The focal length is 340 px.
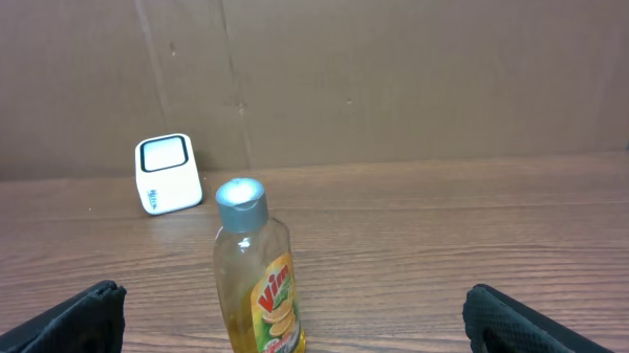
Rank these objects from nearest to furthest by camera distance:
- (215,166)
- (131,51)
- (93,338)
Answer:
(93,338)
(131,51)
(215,166)

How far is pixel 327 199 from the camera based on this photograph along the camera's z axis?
20.59 inches

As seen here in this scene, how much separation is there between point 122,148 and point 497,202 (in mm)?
668

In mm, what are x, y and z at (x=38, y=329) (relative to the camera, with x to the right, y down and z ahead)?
(-54, 30, 64)

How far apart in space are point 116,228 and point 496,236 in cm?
51.5

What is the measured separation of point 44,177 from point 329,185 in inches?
24.68

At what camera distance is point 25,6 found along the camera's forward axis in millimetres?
553

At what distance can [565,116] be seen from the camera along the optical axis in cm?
57.1

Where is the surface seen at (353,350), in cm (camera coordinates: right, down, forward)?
(3.3, 14.7, 28.6)

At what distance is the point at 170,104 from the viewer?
0.612 metres

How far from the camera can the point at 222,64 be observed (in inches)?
22.54

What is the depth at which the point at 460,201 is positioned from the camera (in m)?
0.486

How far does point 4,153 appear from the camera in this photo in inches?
27.21

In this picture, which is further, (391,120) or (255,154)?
(255,154)

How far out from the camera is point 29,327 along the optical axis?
6.5 cm

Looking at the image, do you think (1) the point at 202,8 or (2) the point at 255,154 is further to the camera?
(2) the point at 255,154

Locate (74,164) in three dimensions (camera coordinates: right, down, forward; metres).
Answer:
(-0.501, -0.024, 0.690)

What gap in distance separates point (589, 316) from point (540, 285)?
1.68 inches

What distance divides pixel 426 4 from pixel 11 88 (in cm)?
76.0

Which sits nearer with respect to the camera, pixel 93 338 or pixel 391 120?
pixel 93 338

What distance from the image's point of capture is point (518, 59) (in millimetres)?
536

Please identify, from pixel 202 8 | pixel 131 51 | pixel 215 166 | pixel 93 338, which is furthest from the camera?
pixel 215 166

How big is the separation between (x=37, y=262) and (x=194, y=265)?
0.731ft
